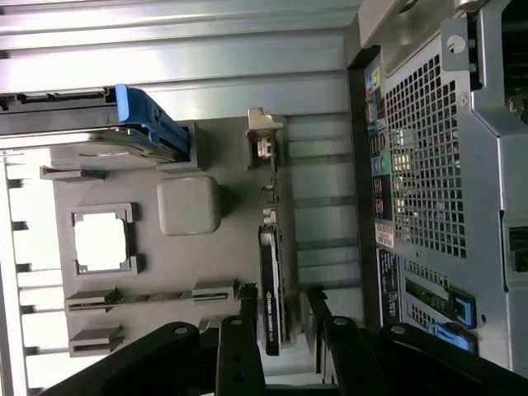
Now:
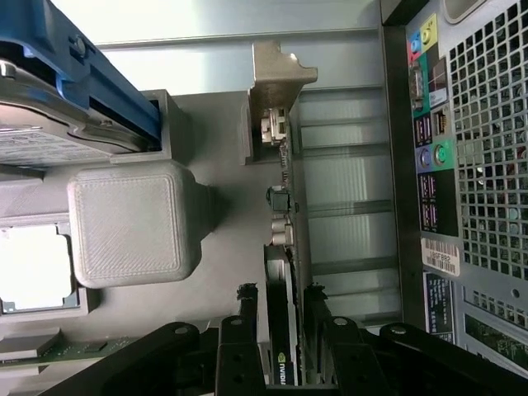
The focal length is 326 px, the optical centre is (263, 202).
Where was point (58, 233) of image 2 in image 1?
[116, 218]
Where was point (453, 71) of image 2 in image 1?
[388, 107]
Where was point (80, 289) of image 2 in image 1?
[131, 257]
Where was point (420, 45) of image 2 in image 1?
[371, 85]
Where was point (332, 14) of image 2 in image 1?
[312, 58]
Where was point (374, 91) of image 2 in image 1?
[343, 115]
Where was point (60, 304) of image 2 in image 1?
[118, 267]
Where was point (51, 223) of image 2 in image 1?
[112, 210]
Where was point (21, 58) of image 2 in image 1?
[138, 127]
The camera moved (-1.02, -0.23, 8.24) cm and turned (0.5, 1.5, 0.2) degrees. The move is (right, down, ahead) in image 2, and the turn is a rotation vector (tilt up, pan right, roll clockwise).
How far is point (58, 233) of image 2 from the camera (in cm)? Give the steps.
Same point in image 1: (116, 218)
Lens distortion: small
Corrected for the turn = (116, 218) rotated by (-0.5, -1.5, -0.2) degrees = (106, 222)
Disparity in x = 106 − 58 = 48 px
Pixels from centre = 106 − 263 = -157 px
Depth = (focal length × move right − pixels from centre × move ahead) ÷ disparity = (326 × (-1.02) − (-157) × 8.24) ÷ 48 = (-332.52 − (-1293.68)) ÷ 48 = 961.16 ÷ 48 = 20.0 cm
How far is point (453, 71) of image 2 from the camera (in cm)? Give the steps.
Same point in image 1: (388, 107)
Lens distortion: small
Corrected for the turn = (388, 107) rotated by (-0.5, -1.5, -0.2) degrees = (378, 111)
Disparity in x = 378 − 453 = -75 px
Pixels from centre = 378 − 263 = 115 px
Depth = (focal length × move right − pixels from centre × move ahead) ÷ disparity = (326 × (-1.02) − 115 × 8.24) ÷ (-75) = (-332.52 − 947.6) ÷ (-75) = -1280.12 ÷ (-75) = 17.1 cm
